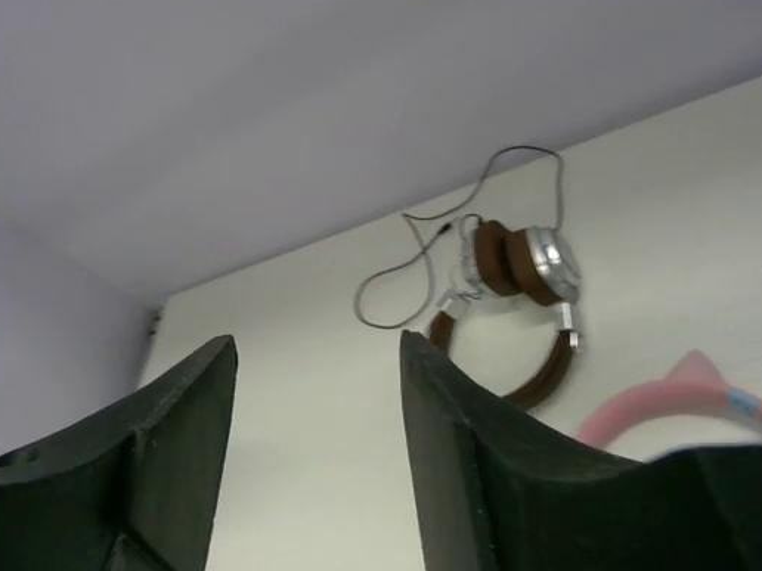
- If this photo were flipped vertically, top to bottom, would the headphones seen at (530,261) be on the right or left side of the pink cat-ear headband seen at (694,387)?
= left
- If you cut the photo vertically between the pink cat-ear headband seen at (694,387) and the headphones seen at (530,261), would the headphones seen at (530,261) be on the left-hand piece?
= yes
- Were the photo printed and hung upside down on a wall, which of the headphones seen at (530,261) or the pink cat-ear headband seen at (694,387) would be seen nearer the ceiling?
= the pink cat-ear headband
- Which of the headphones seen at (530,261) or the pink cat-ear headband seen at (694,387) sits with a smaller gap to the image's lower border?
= the pink cat-ear headband
